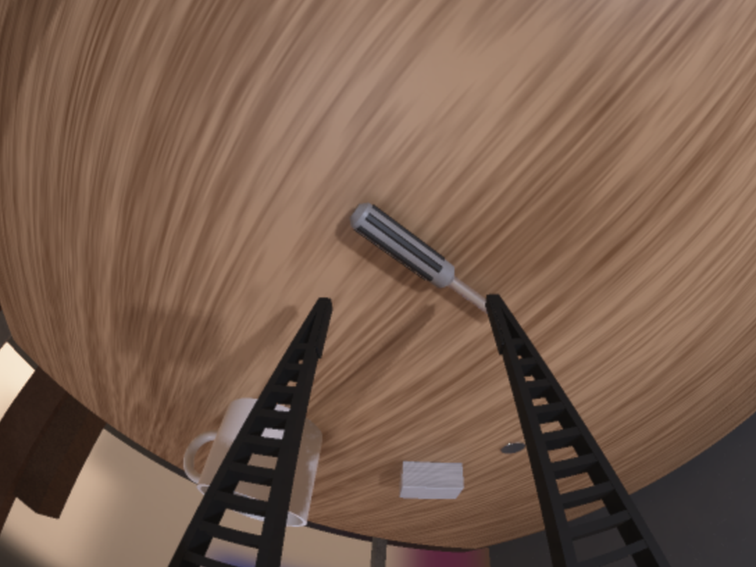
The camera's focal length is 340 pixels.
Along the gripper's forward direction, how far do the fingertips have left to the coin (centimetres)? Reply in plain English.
2.7cm ahead.
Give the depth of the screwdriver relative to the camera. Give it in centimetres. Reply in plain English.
About 15.2cm from the camera.
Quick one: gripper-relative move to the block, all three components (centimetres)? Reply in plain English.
It needs 2.0cm to the right, 23.7cm down and 1.2cm forward.
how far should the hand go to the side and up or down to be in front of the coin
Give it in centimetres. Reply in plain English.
About 9.6cm to the right and 20.9cm down.
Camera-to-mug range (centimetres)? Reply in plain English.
It's roughly 17.4cm from the lens.
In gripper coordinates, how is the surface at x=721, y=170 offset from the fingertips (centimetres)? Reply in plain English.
I'd say 18.0cm to the right, 6.0cm up and 2.4cm forward.
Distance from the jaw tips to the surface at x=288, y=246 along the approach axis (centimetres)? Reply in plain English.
3.4cm from the fingertips.
